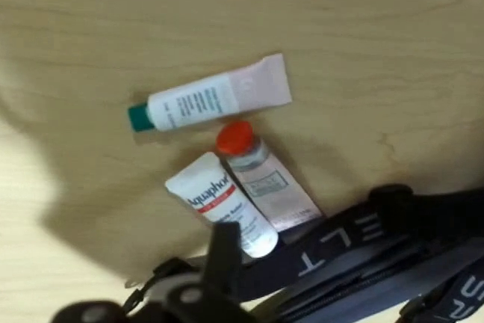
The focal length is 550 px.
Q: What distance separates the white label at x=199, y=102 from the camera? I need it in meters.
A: approximately 0.229 m
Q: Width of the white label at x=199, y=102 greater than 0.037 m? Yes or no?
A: no
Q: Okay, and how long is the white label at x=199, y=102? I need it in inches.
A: approximately 1.4 in
